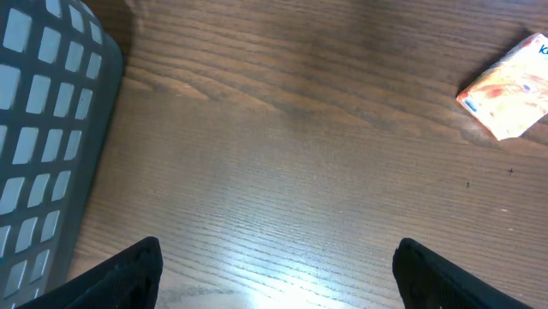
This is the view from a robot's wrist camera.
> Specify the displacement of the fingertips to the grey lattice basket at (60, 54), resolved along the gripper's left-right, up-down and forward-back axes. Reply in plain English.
Head 15.5 cm to the left, 5.0 cm up and 13.9 cm forward.
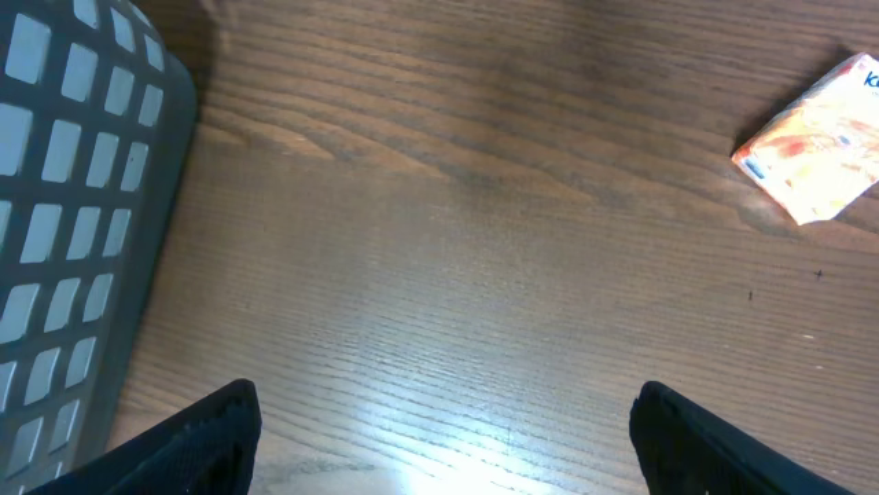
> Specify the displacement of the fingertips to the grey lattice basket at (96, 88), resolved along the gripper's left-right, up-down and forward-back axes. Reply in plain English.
Head 15.6 cm to the left, 5.0 cm up and 13.9 cm forward.
